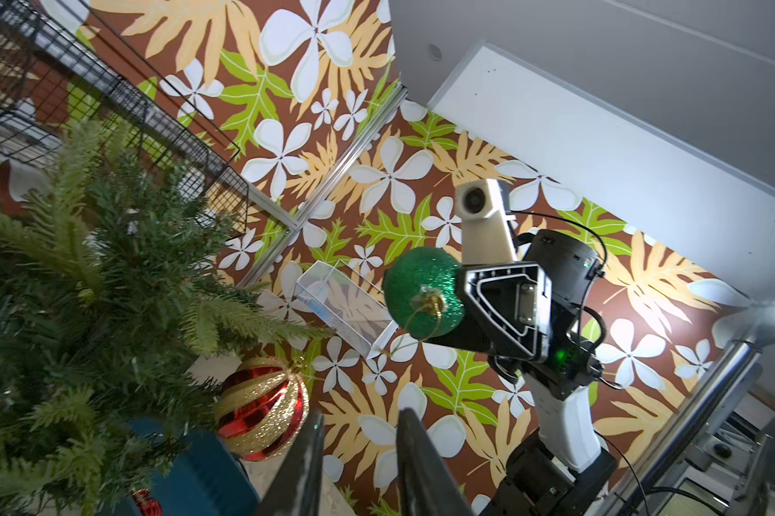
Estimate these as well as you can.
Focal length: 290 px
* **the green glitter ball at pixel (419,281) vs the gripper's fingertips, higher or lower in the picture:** higher
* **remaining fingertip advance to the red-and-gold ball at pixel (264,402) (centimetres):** 9.2
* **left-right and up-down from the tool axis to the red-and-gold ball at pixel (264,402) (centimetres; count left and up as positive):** (7.4, -10.5)
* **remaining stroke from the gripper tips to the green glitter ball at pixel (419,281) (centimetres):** 9.1
